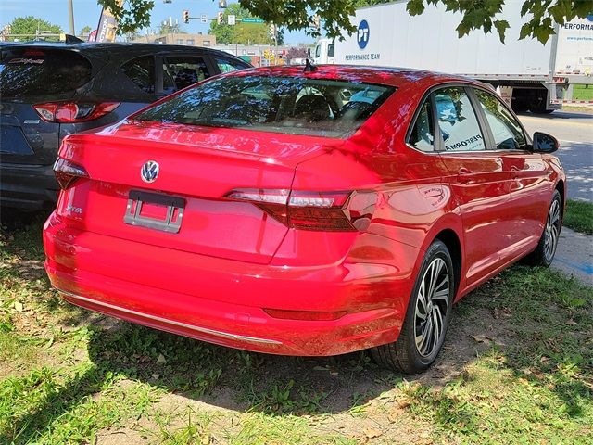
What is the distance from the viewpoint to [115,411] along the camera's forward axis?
3047 mm

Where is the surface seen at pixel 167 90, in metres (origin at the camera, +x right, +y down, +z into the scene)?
(-1.23, -1.25, 6.10)

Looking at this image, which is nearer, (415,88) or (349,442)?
(349,442)

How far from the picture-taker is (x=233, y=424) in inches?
118

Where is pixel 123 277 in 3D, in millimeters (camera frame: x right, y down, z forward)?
(-805, 257, 2994)

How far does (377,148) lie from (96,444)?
1.86 meters

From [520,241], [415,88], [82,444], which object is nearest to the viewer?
[82,444]

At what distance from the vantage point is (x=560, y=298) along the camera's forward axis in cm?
478

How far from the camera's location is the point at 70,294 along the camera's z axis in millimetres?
3195

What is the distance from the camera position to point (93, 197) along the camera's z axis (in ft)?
10.3

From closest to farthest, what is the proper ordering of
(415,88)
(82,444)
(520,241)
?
(82,444), (415,88), (520,241)

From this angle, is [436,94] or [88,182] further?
[436,94]

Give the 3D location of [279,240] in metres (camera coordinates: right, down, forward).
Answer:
(-0.07, 0.08, 2.73)

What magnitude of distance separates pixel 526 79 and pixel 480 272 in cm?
2069

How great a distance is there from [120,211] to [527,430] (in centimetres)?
218

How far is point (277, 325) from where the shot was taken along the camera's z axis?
2.78 meters

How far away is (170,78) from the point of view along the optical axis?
621 centimetres

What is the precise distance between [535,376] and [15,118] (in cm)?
412

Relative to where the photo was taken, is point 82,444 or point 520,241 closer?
point 82,444

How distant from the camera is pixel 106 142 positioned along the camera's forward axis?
311cm

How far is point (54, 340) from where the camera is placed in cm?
379

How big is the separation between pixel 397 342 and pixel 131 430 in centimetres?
137

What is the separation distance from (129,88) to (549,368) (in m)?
4.02
